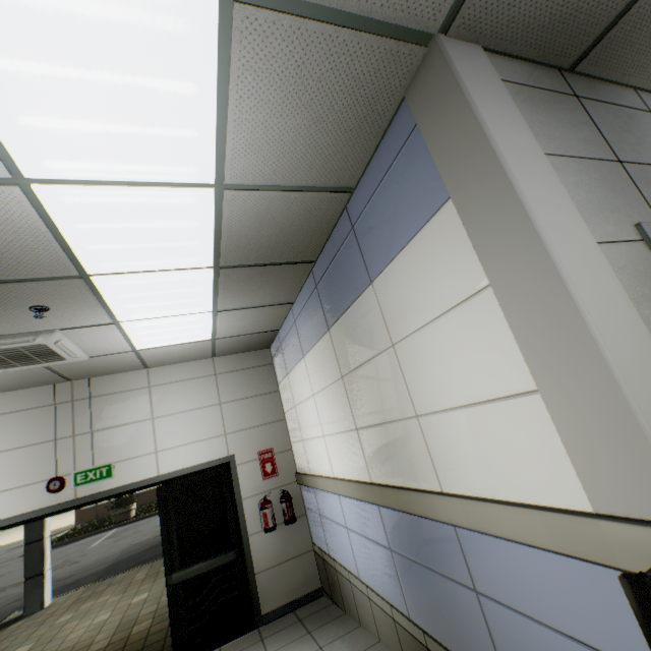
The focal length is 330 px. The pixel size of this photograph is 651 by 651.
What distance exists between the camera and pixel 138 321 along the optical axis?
3.58 metres

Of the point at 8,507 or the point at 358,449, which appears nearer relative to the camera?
the point at 358,449

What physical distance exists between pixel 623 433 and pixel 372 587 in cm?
311

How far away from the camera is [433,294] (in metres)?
1.86

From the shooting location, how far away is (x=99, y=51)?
4.22 ft

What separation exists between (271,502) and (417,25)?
5462 millimetres

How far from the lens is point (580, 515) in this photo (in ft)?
4.00

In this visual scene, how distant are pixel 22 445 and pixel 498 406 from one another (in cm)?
582

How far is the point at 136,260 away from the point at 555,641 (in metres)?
3.36

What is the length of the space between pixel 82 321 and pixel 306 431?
116 inches

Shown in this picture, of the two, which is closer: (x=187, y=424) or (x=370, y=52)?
(x=370, y=52)

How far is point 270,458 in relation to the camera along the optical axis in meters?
5.30

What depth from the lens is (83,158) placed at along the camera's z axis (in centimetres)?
168

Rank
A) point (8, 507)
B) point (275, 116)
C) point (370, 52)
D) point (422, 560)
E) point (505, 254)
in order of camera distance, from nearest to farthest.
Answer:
1. point (505, 254)
2. point (370, 52)
3. point (275, 116)
4. point (422, 560)
5. point (8, 507)

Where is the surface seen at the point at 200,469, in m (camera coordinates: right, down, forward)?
(-1.89, 2.18, 4.93)

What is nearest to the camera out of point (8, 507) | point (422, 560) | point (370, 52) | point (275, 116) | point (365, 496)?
point (370, 52)

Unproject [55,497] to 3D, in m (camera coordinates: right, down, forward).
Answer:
(-3.58, 2.28, 4.31)

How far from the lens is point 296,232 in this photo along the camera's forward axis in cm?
278

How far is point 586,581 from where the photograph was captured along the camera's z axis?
129cm

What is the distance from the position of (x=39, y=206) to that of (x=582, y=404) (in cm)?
287

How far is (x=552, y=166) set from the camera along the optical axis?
1.50 metres

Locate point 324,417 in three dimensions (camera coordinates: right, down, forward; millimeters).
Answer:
(-6, 1074, 3799)

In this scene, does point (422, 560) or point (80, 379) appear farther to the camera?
point (80, 379)
